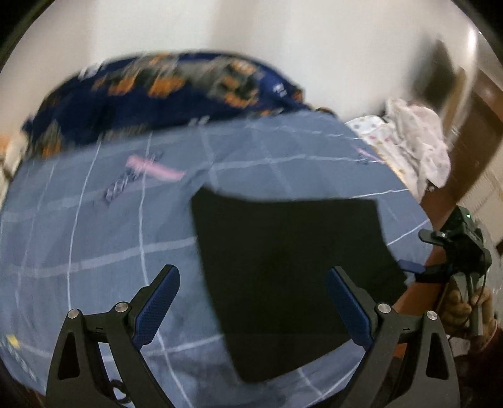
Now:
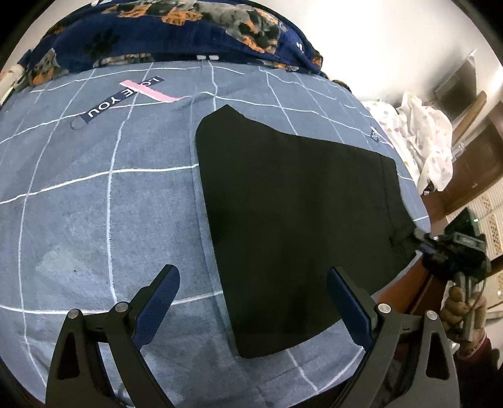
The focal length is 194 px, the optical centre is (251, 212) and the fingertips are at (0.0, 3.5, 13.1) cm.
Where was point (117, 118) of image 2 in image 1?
[134, 197]
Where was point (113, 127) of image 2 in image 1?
[133, 206]
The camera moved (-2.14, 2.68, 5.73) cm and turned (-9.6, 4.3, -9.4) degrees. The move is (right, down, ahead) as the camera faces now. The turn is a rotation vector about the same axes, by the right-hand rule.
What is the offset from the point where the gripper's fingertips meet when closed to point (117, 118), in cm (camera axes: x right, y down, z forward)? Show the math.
Match in image 1: (134, 197)
Lens distortion: too large to triangulate
Depth by eye ≈ 18.0 cm
Right of the camera ≈ -17.1 cm
Down from the camera ≈ -12.0 cm
From the fingertips = (right, down, depth) - fingertips = (-17.1, -12.0, 18.0) - (0.0, 3.5, 13.1) = (-17.1, -15.5, 4.9) cm
Would the fingertips close on that exact spot? no
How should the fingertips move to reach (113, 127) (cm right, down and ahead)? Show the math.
Match in image 1: (133, 206)
Lens distortion: too large to triangulate
Depth by eye ≈ 17.3 cm
Right of the camera ≈ -16.8 cm
Down from the camera ≈ -10.3 cm
From the fingertips = (right, down, depth) - fingertips = (-16.8, -10.3, 17.3) - (0.0, 3.5, 13.1) = (-16.8, -13.8, 4.2) cm
Would the fingertips close on that exact spot? no
